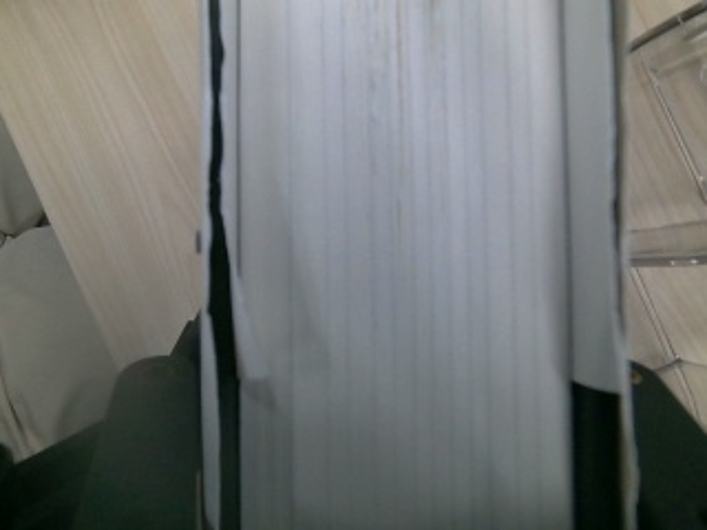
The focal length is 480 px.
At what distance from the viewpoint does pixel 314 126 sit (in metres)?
0.068

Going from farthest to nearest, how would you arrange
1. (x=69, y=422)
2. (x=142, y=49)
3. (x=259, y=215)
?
(x=69, y=422) > (x=142, y=49) > (x=259, y=215)

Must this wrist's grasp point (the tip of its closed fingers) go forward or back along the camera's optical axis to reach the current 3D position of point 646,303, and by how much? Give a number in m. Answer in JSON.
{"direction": "forward", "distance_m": 0.180}

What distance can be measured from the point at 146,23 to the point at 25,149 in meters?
0.108

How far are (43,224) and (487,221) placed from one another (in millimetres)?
465

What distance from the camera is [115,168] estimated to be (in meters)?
0.282

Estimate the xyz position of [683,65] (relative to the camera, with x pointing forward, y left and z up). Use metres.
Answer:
(0.294, -0.191, 0.116)

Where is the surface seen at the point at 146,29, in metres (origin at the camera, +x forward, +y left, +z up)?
(0.283, 0.127, 0.145)

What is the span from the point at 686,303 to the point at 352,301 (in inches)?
11.76

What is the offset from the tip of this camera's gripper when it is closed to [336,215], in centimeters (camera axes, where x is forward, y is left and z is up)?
(-4.5, 0.2, 1.3)

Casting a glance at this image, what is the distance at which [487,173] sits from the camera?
6.8cm

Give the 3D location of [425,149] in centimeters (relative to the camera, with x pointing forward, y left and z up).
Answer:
(6.8, -1.0, 1.6)

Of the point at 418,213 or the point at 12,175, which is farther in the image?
the point at 12,175

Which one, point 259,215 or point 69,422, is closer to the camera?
point 259,215

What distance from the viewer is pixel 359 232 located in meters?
0.068

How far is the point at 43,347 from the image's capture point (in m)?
0.339

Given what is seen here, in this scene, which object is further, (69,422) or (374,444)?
(69,422)

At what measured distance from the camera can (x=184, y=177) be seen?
284 mm

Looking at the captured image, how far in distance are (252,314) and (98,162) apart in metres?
0.267

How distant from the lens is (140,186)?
0.283m

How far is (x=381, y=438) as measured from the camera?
2.67 inches

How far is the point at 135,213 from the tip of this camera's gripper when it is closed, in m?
0.219

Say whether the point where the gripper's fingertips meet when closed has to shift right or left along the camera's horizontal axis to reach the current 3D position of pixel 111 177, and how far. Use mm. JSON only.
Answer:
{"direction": "left", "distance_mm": 148}

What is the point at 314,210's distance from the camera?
0.068 m

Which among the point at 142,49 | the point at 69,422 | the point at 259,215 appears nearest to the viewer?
the point at 259,215

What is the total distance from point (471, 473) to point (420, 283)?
0.027 metres

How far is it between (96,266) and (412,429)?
0.272m
